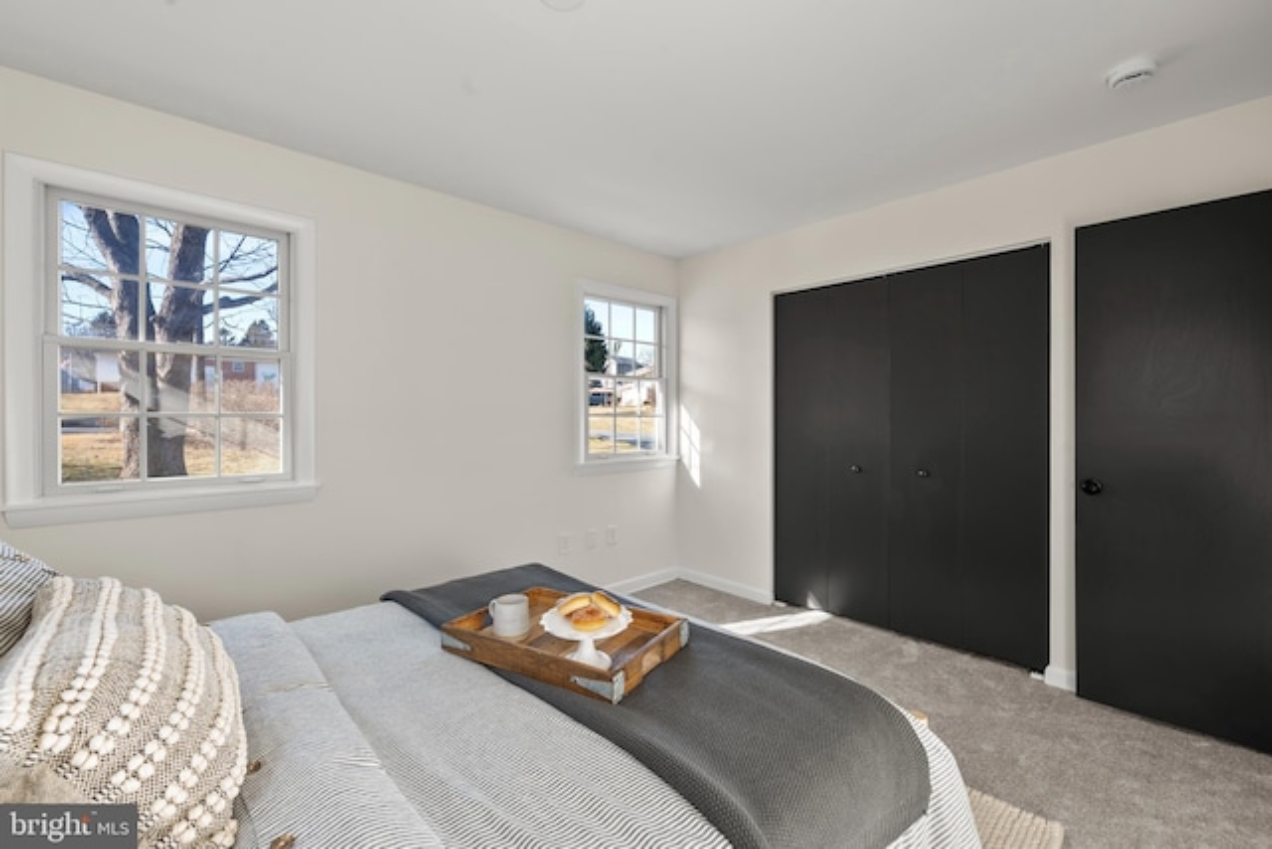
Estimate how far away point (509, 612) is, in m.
1.637
